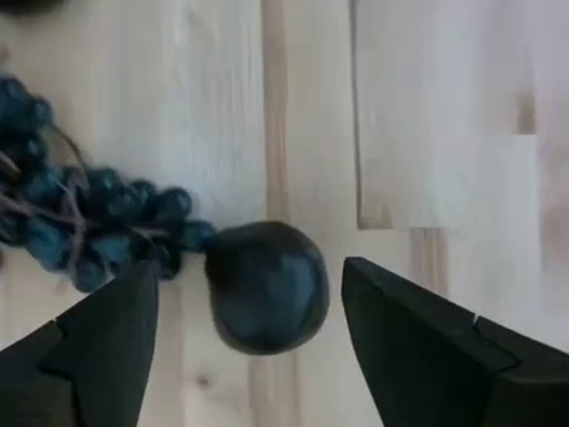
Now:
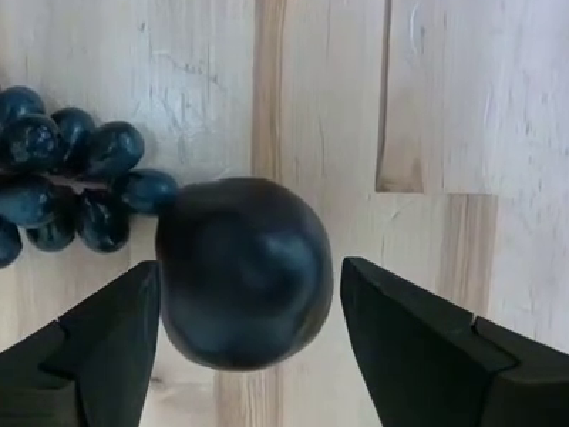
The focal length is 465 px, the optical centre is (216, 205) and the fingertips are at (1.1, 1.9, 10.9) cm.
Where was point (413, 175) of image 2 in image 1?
[383, 217]
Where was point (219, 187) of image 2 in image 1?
[246, 227]
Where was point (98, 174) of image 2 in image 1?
[162, 223]
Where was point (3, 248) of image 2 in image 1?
[95, 279]
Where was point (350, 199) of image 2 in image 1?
[340, 235]
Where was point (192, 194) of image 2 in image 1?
[227, 233]
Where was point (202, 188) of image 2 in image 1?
[233, 229]
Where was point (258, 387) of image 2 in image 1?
[281, 386]
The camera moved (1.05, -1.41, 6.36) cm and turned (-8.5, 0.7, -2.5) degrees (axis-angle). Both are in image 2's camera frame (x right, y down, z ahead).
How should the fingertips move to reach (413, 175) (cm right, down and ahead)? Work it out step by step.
In image 1: (383, 217)
Lens distortion: small
With the camera's turn undone = (383, 217) rotated by (8.5, -0.7, 2.5) degrees = (378, 155)
Disparity in x = 378 - 413 = -35 px
Pixels from centre = 378 - 216 = 162 px
Depth = (focal length · move right - pixels from centre · move ahead) / disparity = (465 · 1.05 - 162 · 6.36) / (-35) = (488.25 - 1030.32) / (-35) = -542.07 / (-35) = 15.5 cm
Right of the camera = (x - centre x) · depth / focal length = (413 - 216) · 15.5 / 465 = 6.6 cm
Down from the camera = (y - centre y) · depth / focal length = (175 - 205) · 15.5 / 465 = -1.0 cm
From the fingertips = (right, down, depth) - fingertips = (6.6, -1.0, 15.5) - (1.1, 1.9, 10.9) = (5.5, -2.9, 4.6) cm
Is that point where the fingertips would close? no
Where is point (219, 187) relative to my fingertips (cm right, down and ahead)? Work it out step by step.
In image 1: (246, 227)
Lens distortion: small
With the camera's turn undone = (246, 227) rotated by (8.5, -0.7, 2.5) degrees = (241, 159)
Disparity in y = 159 - 187 = -28 px
Pixels from centre = 159 - 205 = -46 px
Depth = (focal length · move down - pixels from centre · move ahead) / disparity = (465 · (-1.41) - (-46) · 6.36) / (-28) = (-655.65 - (-292.56)) / (-28) = -363.09 / (-28) = 13.0 cm
Right of the camera = (x - centre x) · depth / focal length = (219 - 216) · 13.0 / 465 = 0.1 cm
Down from the camera = (y - centre y) · depth / focal length = (187 - 205) · 13.0 / 465 = -0.5 cm
From the fingertips = (right, down, depth) - fingertips = (0.1, -0.5, 13.0) - (1.1, 1.9, 10.9) = (-1.0, -2.4, 2.1) cm
Is that point where the fingertips would close? no
